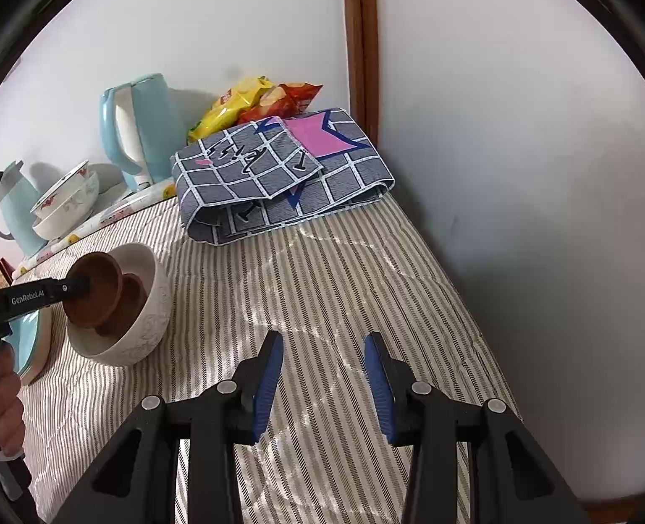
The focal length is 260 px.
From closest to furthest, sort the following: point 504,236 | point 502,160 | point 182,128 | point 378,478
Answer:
point 378,478
point 502,160
point 504,236
point 182,128

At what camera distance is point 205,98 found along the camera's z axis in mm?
416

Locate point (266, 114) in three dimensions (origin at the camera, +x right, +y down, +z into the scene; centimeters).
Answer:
(-8.1, -21.7, 33.0)

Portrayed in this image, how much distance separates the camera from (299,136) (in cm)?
31.3

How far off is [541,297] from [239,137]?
0.429m

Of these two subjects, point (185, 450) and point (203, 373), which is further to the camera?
point (203, 373)

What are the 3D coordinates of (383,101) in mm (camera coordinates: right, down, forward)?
(126, -336, 456)

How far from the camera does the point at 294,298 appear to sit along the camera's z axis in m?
0.225

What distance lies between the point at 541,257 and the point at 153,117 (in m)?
0.568

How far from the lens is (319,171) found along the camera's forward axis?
0.305 metres

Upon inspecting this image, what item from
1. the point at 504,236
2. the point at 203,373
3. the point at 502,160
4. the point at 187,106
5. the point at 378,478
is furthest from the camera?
the point at 187,106

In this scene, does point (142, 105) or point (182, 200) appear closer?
point (182, 200)

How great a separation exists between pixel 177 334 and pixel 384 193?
0.881 ft

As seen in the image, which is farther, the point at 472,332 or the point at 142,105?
the point at 142,105

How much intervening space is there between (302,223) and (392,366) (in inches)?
8.80

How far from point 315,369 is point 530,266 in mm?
262

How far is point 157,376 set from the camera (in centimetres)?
17.9

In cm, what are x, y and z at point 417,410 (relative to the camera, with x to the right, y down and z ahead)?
(3.0, 4.6, 6.7)

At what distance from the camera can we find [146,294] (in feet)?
0.656

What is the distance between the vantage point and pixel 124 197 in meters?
0.394

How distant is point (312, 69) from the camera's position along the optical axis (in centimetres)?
43.7

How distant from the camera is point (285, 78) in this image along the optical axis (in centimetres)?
43.8

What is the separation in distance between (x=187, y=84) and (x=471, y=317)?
0.604 m
